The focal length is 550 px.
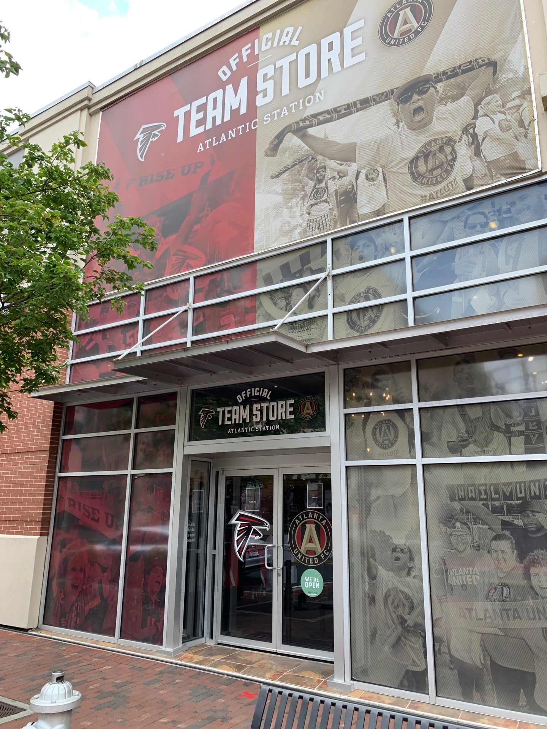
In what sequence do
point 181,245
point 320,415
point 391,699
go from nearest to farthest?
point 391,699 → point 320,415 → point 181,245

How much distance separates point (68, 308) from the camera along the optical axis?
7.38 meters

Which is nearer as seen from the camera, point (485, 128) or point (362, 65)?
point (485, 128)

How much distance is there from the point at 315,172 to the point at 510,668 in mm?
6712

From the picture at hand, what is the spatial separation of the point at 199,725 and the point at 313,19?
9.76m

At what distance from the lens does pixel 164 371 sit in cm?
816

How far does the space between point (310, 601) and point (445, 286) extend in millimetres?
4570

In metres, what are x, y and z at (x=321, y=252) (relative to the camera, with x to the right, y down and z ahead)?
(0.69, -1.59, 7.81)

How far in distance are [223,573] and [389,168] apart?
6402 mm

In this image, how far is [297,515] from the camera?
7906mm

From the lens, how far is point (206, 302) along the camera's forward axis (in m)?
8.72

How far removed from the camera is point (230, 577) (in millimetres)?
8367

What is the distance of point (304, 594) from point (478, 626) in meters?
2.53

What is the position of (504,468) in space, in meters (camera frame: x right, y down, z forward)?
(2.53, 1.14, 6.04)

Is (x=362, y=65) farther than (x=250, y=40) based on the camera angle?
No

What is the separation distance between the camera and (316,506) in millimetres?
7742

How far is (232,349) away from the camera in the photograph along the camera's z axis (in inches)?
273

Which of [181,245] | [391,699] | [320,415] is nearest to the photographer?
[391,699]

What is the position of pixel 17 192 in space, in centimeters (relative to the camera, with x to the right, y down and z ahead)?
(-334, -224, 719)

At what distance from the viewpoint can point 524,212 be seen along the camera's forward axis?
639 centimetres

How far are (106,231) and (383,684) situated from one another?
776 cm

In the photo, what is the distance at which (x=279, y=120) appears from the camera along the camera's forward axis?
877 centimetres
